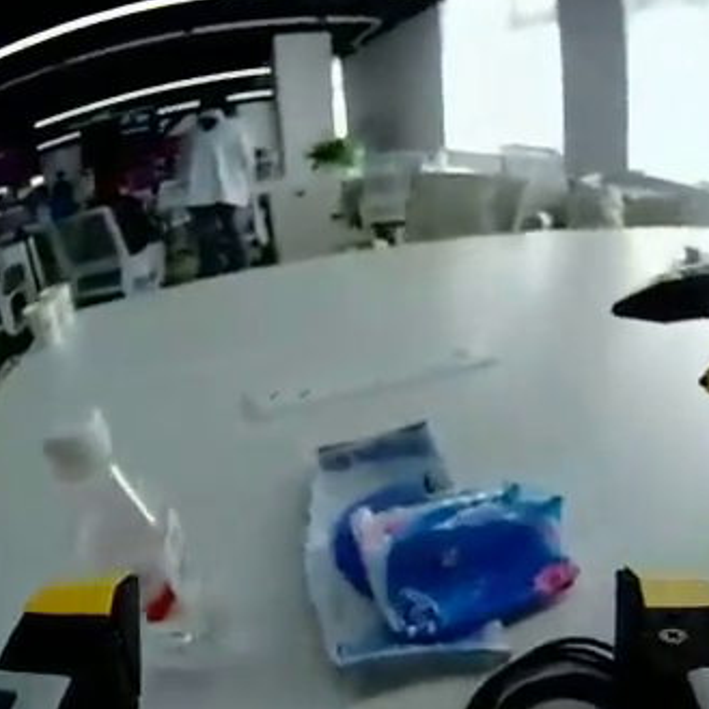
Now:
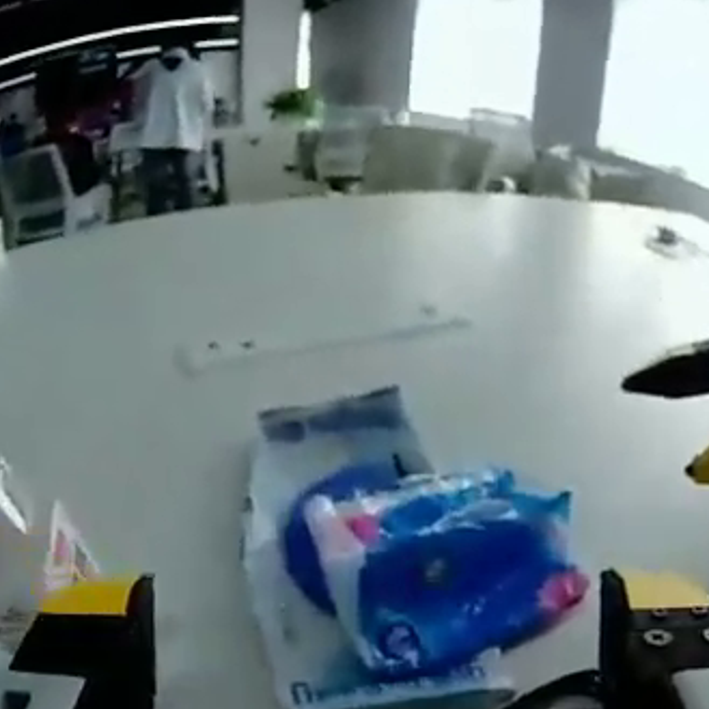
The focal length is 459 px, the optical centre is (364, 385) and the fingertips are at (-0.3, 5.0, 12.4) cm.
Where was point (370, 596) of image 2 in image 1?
[395, 577]
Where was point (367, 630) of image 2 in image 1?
[394, 603]
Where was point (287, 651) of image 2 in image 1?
[335, 623]
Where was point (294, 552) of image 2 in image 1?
[341, 551]
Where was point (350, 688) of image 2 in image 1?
[381, 647]
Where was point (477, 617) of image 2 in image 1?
[482, 596]
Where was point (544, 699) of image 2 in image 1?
[540, 662]
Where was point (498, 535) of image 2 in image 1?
[501, 532]
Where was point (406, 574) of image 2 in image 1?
[426, 562]
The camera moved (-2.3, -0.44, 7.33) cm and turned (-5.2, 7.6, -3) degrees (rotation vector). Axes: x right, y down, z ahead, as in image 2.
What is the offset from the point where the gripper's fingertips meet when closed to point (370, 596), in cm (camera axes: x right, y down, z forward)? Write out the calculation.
In image 1: (395, 577)
Lens distortion: large, but it mostly cancels out here
With the camera's turn undone = (395, 577) rotated by (5.2, -7.6, 3) degrees = (325, 530)
Parallax in y = 530 - 596 = -66 px
Pixels from centre = 530 - 385 = 145 px
Depth = (focal length * move down - pixels from centre * move ahead) / parallax = (459 * (-0.44) - 145 * 7.33) / (-66) = (-201.96 - 1062.85) / (-66) = -1264.81 / (-66) = 19.2 cm
Right of the camera: about 0.3 cm
Down from the camera: about 9.5 cm
Offset = (right, down, depth) - fingertips = (0.3, 9.5, 19.2) - (-0.3, 5.0, 12.4) = (0.6, 4.5, 6.8) cm
Between the fingers? no
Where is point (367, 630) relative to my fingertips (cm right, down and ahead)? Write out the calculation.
In image 1: (394, 603)
Lens distortion: large, but it mostly cancels out here
With the camera's turn undone = (394, 603) rotated by (5.2, -7.6, 3) degrees = (323, 554)
Parallax in y = 554 - 630 = -76 px
Pixels from centre = 554 - 385 = 169 px
Depth = (focal length * move down - pixels from centre * move ahead) / parallax = (459 * (-0.44) - 169 * 7.33) / (-76) = (-201.96 - 1238.77) / (-76) = -1440.73 / (-76) = 19.0 cm
Right of the camera: about 0.1 cm
Down from the camera: about 11.3 cm
Offset = (right, down, depth) - fingertips = (0.1, 11.3, 19.0) - (-0.3, 5.0, 12.4) = (0.4, 6.3, 6.6) cm
Between the fingers? no
